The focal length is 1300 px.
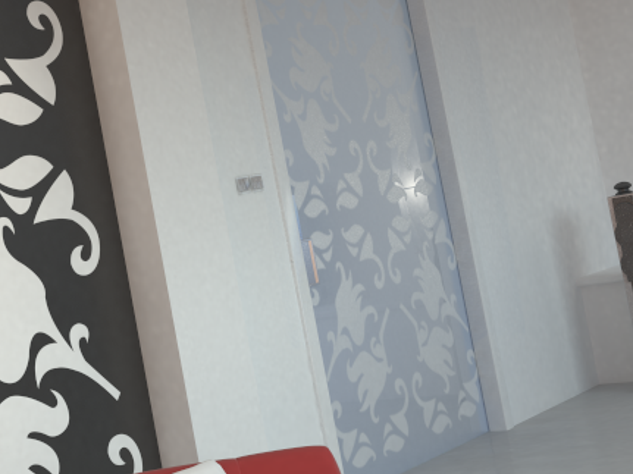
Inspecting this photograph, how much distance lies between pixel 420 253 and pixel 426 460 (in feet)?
3.46

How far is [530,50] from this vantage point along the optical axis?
795cm

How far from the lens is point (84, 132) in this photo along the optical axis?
4.98m

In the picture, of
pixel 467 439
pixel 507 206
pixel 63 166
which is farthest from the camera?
pixel 507 206

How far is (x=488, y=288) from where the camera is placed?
7157mm

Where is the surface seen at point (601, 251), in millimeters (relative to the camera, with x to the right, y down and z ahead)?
(1792, 88, 8292)

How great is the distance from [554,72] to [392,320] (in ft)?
7.90

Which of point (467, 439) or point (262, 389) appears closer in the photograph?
point (262, 389)

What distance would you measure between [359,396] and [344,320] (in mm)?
368

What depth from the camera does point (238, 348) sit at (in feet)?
17.1

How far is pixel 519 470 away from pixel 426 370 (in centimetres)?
87

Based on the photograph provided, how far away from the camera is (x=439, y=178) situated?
710cm

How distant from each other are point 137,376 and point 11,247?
75 cm

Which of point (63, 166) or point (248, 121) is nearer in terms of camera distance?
point (63, 166)

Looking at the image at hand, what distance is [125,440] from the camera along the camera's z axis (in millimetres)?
4944

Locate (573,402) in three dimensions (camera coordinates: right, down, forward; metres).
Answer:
(1.46, 0.94, 7.53)

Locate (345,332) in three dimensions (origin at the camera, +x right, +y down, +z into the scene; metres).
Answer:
(0.14, 0.45, 6.26)

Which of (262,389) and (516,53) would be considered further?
(516,53)

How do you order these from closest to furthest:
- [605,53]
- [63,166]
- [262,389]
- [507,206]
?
[63,166], [262,389], [507,206], [605,53]

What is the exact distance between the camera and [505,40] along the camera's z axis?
7718 mm

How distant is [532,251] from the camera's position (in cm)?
760

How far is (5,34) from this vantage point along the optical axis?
4.74 meters

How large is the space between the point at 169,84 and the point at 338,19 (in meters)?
1.70
